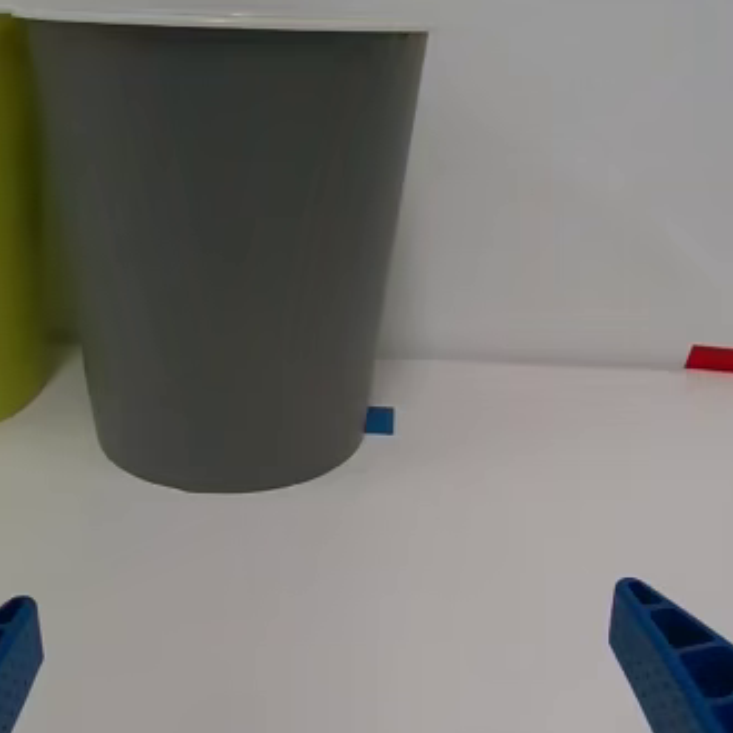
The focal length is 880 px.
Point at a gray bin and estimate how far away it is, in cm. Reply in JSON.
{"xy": [229, 238], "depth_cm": 39.1}
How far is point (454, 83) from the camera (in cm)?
56.4
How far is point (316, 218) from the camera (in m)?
0.400
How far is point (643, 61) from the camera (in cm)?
55.6
